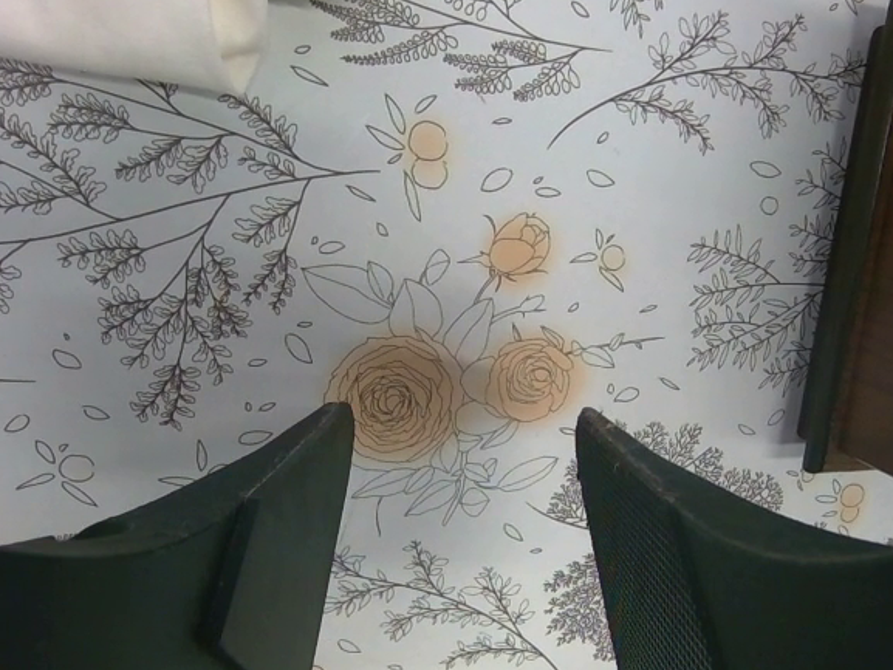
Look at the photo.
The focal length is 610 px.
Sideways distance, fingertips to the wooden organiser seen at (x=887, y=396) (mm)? right: 130
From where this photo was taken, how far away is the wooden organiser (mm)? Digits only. 183
